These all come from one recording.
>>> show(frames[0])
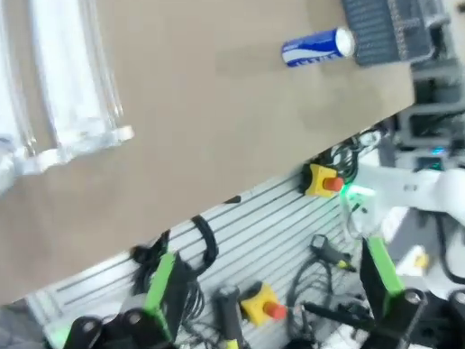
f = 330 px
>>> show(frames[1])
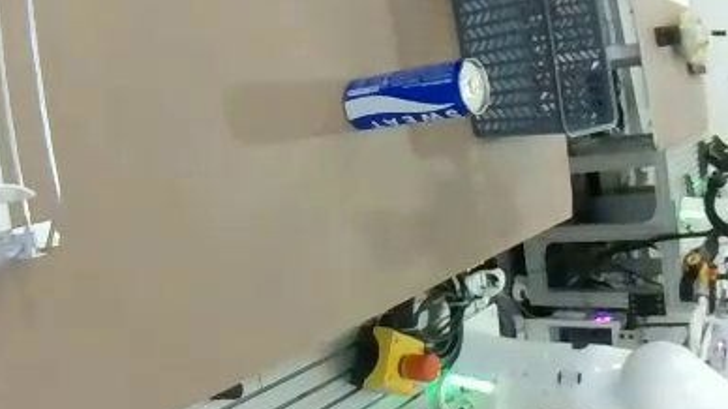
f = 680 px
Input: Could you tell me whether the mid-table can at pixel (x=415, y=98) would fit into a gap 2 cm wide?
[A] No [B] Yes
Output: [A] No
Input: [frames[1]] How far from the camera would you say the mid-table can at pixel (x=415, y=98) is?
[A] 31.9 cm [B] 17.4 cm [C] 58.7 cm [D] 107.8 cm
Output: [C] 58.7 cm
